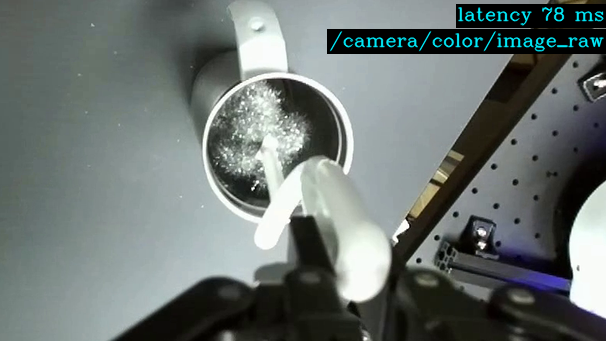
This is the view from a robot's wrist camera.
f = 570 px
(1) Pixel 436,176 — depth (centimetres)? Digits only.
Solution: 65.6
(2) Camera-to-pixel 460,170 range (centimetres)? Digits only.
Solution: 60.8
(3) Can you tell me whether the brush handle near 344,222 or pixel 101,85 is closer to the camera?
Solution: brush handle near 344,222
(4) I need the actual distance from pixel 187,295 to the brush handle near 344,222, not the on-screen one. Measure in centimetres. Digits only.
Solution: 5.3
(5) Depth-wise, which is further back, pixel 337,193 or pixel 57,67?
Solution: pixel 57,67
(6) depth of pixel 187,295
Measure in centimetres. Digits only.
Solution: 11.7
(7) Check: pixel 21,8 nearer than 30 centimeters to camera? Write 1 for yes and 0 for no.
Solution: 0
